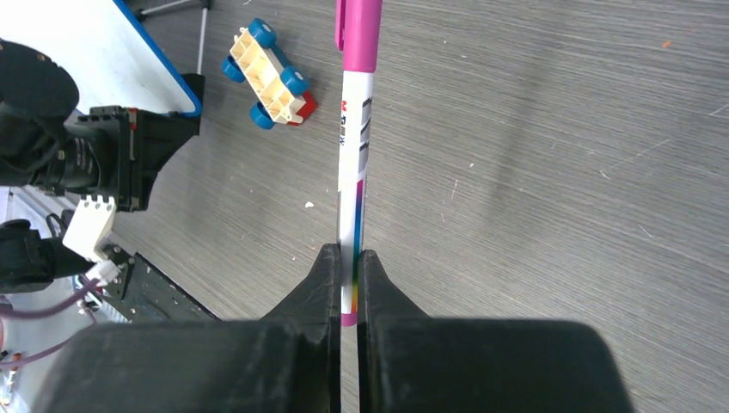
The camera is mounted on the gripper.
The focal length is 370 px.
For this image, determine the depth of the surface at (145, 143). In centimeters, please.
37.2 centimetres
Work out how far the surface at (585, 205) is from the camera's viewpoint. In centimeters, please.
27.6 centimetres
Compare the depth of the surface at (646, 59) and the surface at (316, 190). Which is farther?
The surface at (316, 190)
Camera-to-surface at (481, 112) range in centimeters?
30.6 centimetres
